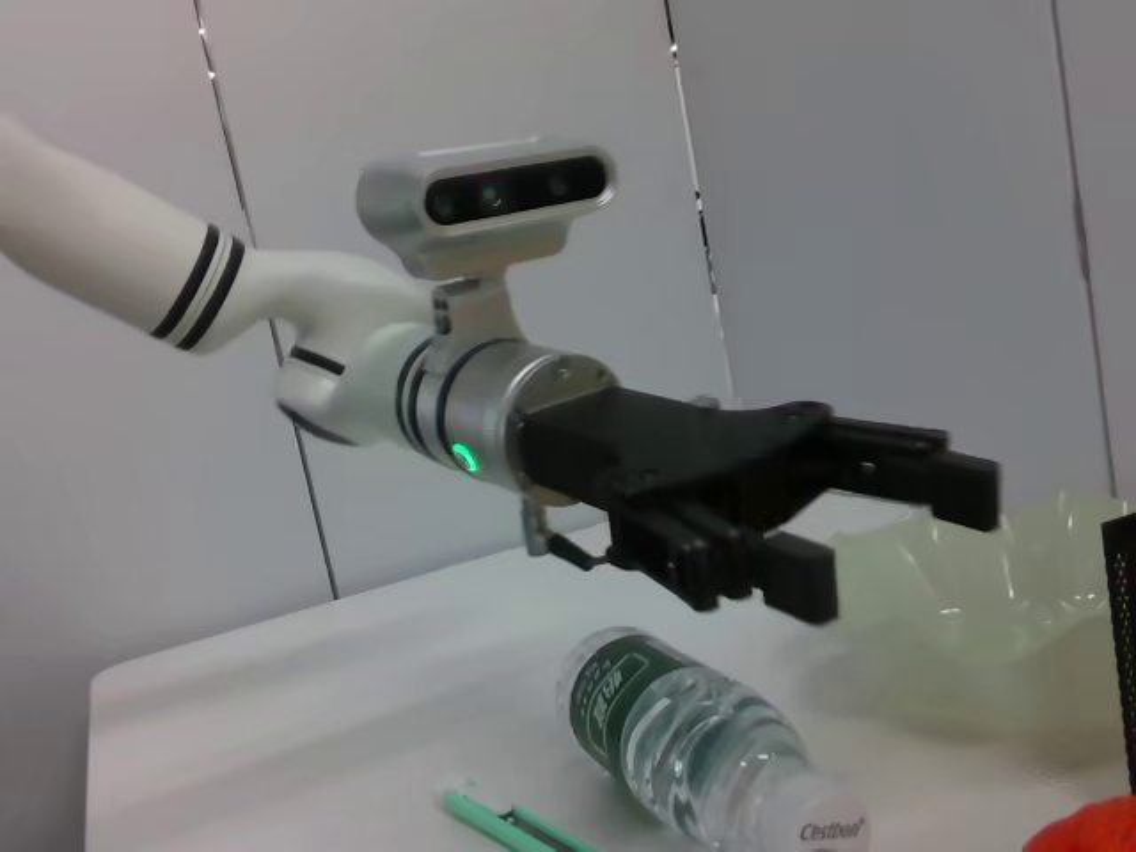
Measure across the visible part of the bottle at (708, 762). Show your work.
Real span ≈ 6.1 cm
Edges: (653, 818), (767, 704)
Span in pixels = √((767 - 653)² + (818 - 704)²) = 161 px
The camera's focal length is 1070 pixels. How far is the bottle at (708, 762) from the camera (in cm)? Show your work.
Depth = focal length · real span / span in pixels = 1070 · 6.1 / 161 = 40.5 cm
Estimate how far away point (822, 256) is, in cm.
86.2
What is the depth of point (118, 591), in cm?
83.6
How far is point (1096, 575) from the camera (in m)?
0.556
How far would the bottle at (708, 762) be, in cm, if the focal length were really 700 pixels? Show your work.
Depth = focal length · real span / span in pixels = 700 · 6.1 / 161 = 26.5 cm
